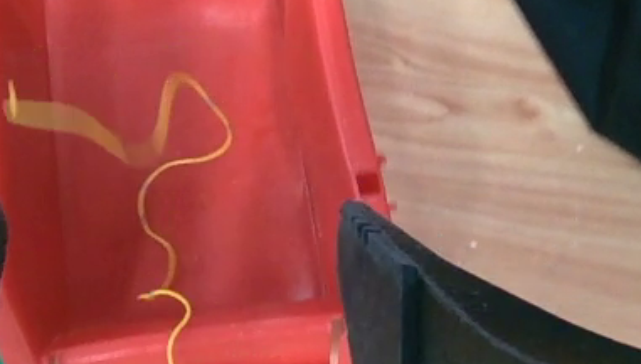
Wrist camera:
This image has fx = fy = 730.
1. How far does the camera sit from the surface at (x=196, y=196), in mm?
282 mm
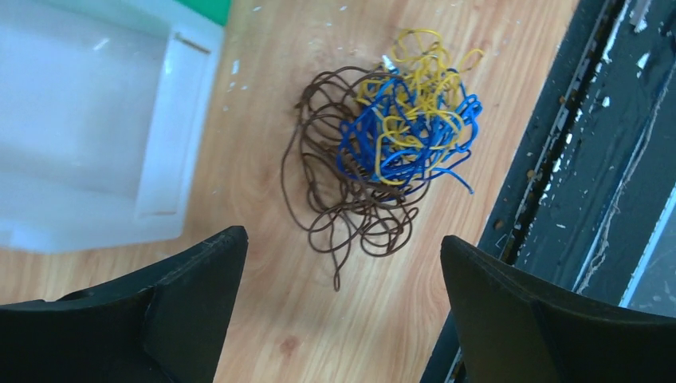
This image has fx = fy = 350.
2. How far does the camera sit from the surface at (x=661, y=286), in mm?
312 mm
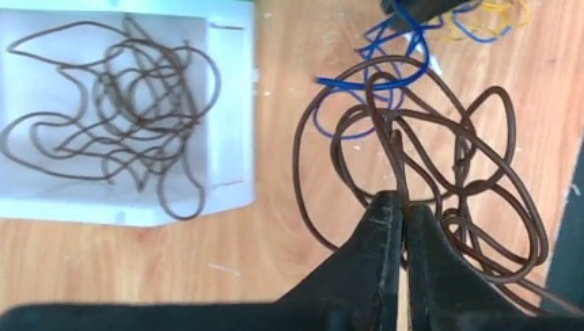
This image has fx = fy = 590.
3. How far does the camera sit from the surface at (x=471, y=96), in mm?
354 mm
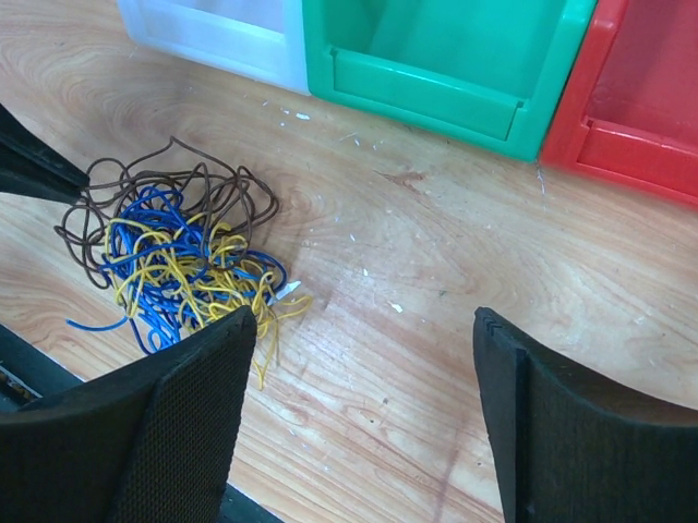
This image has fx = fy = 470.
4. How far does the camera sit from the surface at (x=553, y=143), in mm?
199 mm
